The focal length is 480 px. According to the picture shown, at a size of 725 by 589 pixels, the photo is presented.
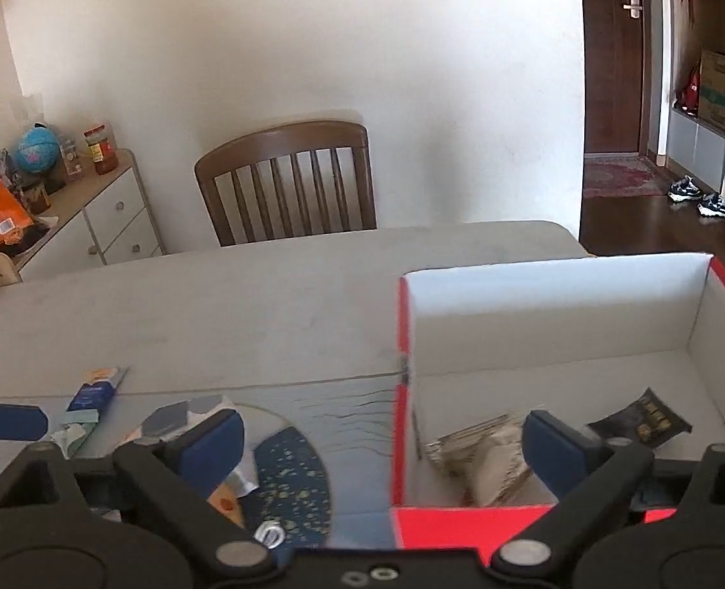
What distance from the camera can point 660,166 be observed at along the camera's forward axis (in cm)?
253.0

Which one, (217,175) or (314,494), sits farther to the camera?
(217,175)

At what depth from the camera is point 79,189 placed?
1.135 m

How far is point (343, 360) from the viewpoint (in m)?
0.468

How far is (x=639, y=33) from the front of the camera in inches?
89.39

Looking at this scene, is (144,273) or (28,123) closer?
(144,273)

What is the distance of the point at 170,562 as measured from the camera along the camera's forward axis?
0.052 meters

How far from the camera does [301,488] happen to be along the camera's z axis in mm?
351

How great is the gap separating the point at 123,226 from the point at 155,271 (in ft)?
2.055

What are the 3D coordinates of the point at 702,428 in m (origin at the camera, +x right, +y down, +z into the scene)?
(0.280, 0.111, 0.315)

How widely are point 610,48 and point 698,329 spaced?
2.781 m

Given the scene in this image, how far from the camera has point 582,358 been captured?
40.5 cm

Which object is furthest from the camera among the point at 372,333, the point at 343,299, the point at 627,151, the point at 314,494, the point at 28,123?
the point at 627,151

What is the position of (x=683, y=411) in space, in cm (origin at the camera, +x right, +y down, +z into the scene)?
(27.1, 9.9, 33.4)

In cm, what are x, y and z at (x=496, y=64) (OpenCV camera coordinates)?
(33.4, -58.9, 109.6)

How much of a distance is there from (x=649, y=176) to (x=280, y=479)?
9.351 ft

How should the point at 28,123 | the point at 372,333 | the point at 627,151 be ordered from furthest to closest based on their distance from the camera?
the point at 627,151 → the point at 28,123 → the point at 372,333

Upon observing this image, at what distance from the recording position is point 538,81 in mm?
1112

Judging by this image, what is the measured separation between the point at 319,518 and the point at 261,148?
101.9cm

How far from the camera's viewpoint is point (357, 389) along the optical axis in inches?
17.06

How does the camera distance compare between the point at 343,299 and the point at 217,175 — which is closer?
the point at 343,299

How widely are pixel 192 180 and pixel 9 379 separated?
0.897 metres

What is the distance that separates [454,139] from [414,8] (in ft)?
1.210
